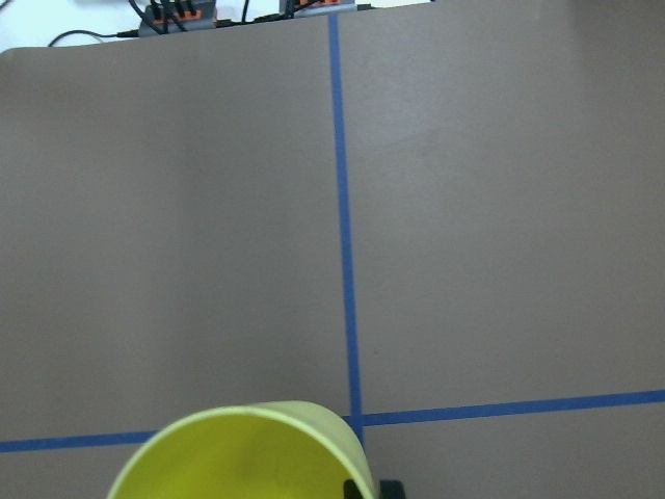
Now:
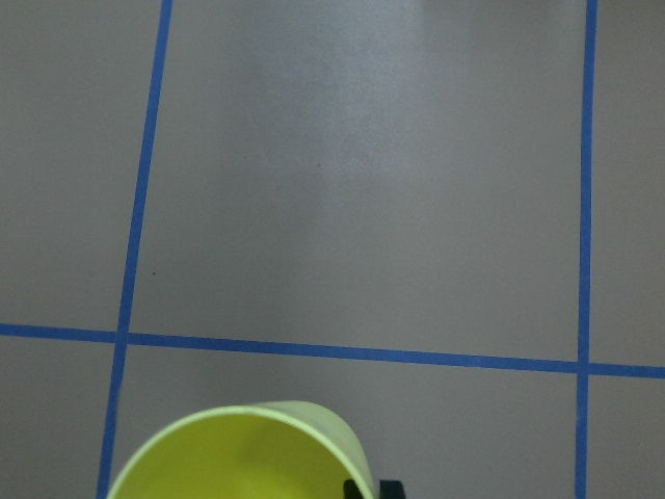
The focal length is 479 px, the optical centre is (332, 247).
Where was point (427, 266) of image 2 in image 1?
[646, 302]
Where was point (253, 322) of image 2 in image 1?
[486, 386]
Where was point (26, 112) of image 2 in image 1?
[228, 218]
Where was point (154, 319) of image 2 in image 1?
[389, 397]
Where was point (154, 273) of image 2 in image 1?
[379, 352]
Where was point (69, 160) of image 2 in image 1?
[277, 256]
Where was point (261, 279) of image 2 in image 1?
[484, 341]
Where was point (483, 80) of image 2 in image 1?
[655, 111]
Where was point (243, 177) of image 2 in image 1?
[445, 244]
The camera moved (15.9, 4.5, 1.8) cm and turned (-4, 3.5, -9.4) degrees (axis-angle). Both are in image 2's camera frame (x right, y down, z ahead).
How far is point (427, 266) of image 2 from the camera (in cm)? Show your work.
Same point in image 1: (646, 302)
Lens distortion: small
With the camera's turn undone = (646, 302) rotated by (4, -3.5, 9.4) degrees = (594, 313)
Disparity in x = 594 - 427 = 167 px
Pixels from centre = 594 - 332 = 262 px
Depth = (focal length * move right - pixels from centre * move ahead) / disparity = (479 * 15.9 - 262 * 1.8) / 167 = (7616.1 - 471.6) / 167 = 7144.5 / 167 = 42.8 cm
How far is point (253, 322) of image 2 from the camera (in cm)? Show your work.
Same point in image 1: (486, 386)
Lens distortion: small
With the camera's turn undone = (486, 386) rotated by (4, -3.5, 9.4) degrees = (431, 369)
Disparity in x = 431 - 253 = 178 px
Pixels from centre = 431 - 332 = 99 px
Depth = (focal length * move right - pixels from centre * move ahead) / disparity = (479 * 15.9 - 99 * 1.8) / 178 = (7616.1 - 178.2) / 178 = 7437.9 / 178 = 41.8 cm
